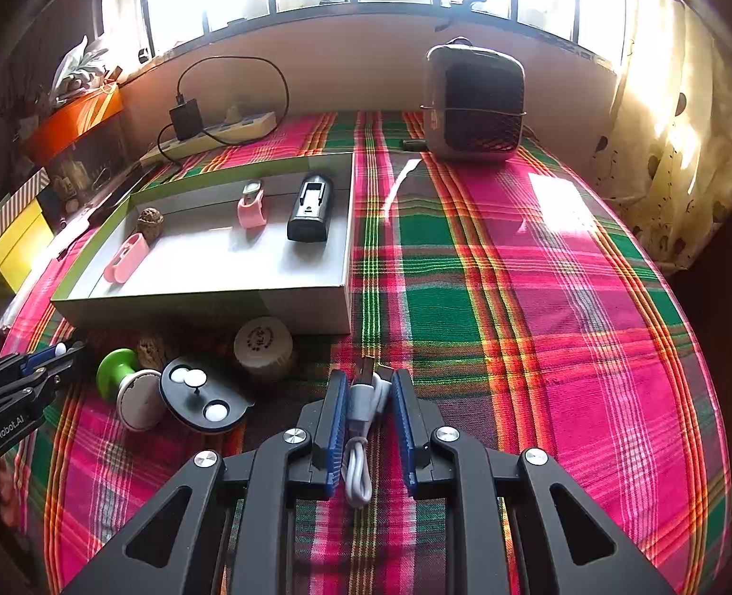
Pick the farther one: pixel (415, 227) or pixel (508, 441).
Pixel (415, 227)
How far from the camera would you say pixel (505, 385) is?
0.125m
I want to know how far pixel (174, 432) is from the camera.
0.111m
